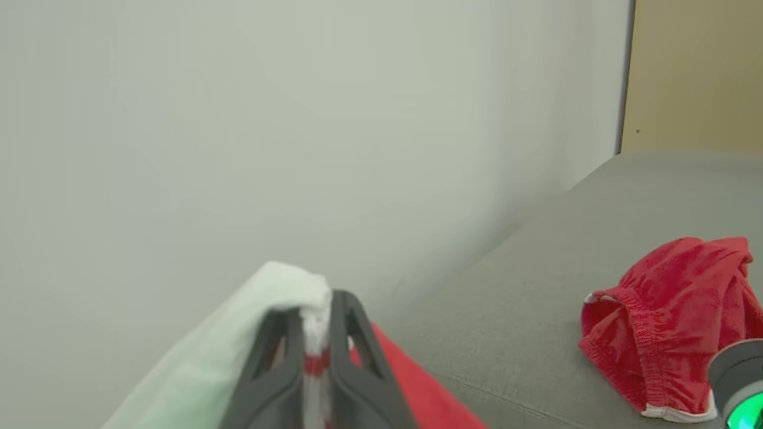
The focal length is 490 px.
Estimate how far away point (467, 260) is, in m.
1.31
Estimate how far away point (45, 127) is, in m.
0.56
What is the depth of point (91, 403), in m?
0.68
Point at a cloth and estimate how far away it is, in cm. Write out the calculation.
Location: (680, 308)
Edge pixels: (612, 384), (750, 287)
Size in the image = √((750 - 612)² + (384 - 287)²) = 169 px
Real size ≈ 16.0 cm
Distance = focal length · real size / size in the image = 490 · 16.0 / 169 = 46.4 cm
